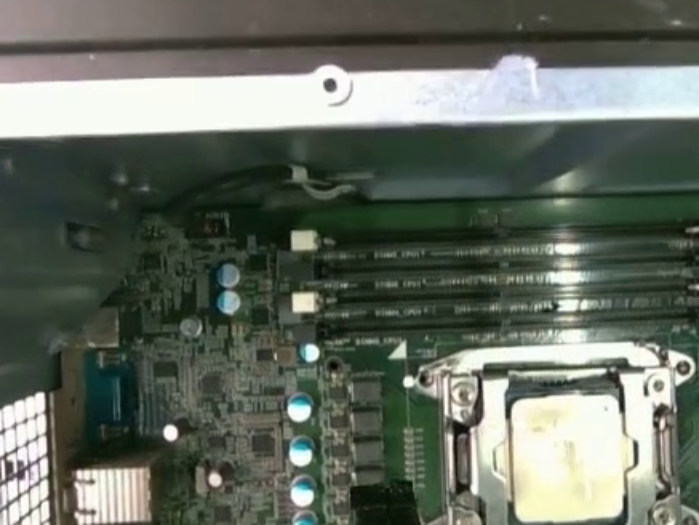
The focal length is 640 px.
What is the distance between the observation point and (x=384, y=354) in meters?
0.225

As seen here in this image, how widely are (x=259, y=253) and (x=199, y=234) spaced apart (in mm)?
22

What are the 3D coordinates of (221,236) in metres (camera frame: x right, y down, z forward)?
(-0.045, -0.009, 0.223)

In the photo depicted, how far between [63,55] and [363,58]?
3.6 cm

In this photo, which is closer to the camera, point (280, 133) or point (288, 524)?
point (280, 133)

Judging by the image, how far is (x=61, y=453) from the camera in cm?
18.8

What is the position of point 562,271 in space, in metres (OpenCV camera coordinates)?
(0.076, 0.003, 0.227)

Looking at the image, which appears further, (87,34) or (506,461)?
(506,461)

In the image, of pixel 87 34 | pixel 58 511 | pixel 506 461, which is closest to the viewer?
pixel 87 34

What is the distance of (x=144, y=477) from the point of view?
0.192m

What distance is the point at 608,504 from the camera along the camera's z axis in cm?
21.9

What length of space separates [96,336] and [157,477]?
0.050 meters

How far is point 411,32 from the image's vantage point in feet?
0.251

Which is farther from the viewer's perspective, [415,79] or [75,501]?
[75,501]

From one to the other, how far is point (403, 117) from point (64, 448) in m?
0.165

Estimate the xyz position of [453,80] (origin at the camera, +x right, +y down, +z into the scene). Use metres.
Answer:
(0.013, -0.022, 0.078)

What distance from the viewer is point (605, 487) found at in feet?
0.719

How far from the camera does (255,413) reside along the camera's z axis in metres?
0.222

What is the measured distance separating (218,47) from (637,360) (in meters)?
0.200

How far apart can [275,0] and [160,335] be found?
0.548 ft

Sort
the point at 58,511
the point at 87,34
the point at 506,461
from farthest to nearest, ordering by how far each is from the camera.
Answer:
the point at 506,461 → the point at 58,511 → the point at 87,34

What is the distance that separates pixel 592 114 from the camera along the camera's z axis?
78 mm

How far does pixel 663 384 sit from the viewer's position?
0.223 meters
